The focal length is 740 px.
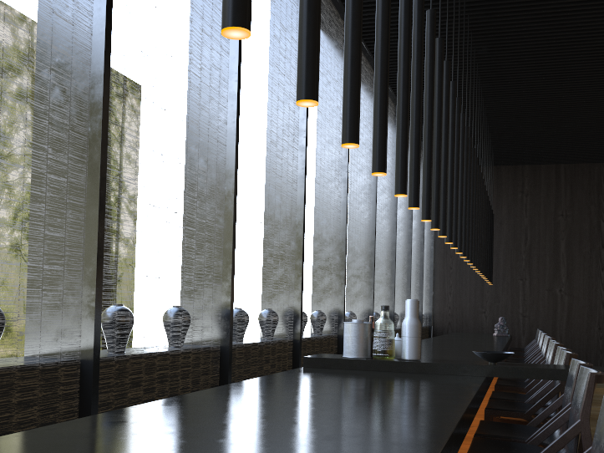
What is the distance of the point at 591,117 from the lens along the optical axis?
1095 centimetres

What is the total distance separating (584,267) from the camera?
13.8 m

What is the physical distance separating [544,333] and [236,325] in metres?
5.95

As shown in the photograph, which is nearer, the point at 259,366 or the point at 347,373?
the point at 347,373

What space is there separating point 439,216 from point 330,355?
3.98 ft

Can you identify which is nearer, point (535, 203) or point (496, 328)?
point (496, 328)

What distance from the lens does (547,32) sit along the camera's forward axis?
25.6 feet

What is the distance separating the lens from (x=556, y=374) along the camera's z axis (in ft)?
12.4

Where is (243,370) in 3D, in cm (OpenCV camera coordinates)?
(-39, 97, 489)

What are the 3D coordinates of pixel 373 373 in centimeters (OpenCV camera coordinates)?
(39, 78, 391)

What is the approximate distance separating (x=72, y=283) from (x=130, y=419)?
3.92 feet

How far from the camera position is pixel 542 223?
14.1 meters

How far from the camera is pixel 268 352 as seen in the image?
536cm

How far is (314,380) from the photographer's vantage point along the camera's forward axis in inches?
134

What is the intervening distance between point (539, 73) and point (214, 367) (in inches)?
251

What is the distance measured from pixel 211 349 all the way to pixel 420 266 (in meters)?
9.18

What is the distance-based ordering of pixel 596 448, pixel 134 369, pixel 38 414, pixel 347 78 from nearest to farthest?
1. pixel 596 448
2. pixel 347 78
3. pixel 38 414
4. pixel 134 369

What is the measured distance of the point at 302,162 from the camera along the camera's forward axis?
6076mm

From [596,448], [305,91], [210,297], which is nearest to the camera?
[305,91]

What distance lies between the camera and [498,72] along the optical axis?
356 inches

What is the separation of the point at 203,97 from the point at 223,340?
1528 millimetres

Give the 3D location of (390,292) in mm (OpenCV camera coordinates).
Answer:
(1233, 927, 10260)

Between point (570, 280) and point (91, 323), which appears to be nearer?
point (91, 323)
